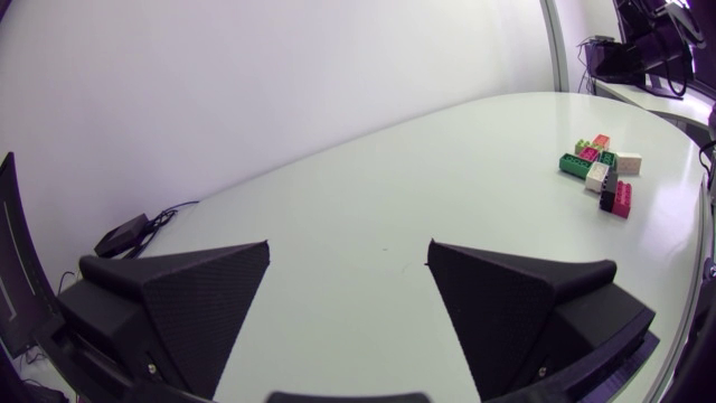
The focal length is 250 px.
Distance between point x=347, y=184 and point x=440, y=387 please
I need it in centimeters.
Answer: around 42.0 cm
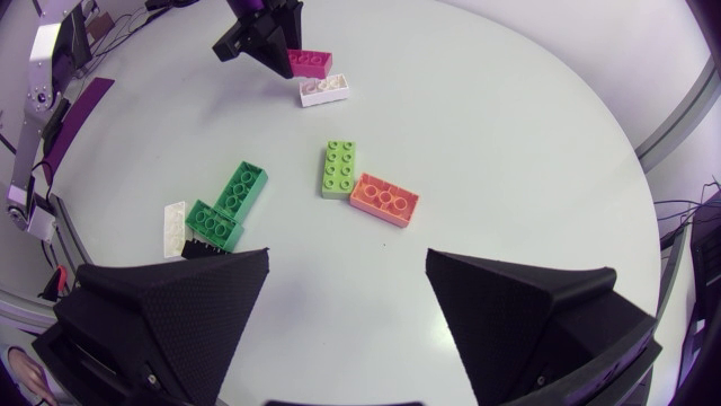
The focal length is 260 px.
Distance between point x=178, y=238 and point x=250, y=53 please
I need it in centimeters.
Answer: around 21.5 cm
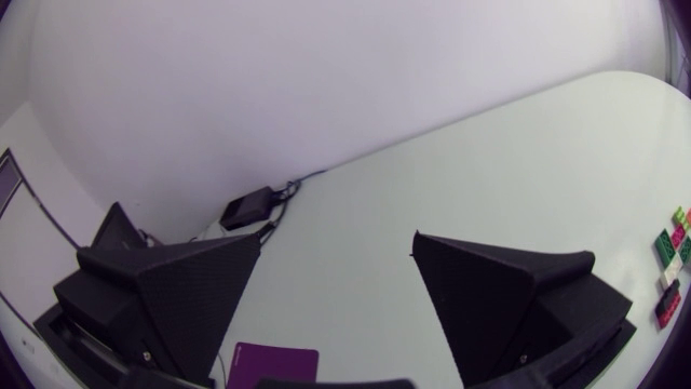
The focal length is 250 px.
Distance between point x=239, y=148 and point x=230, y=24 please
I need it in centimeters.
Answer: around 41.8 cm
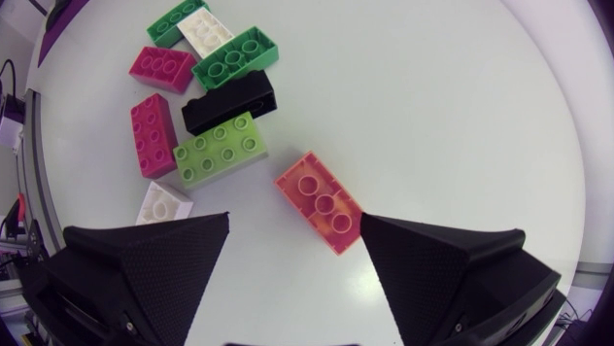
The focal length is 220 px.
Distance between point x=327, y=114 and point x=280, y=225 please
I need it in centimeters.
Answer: around 9.1 cm
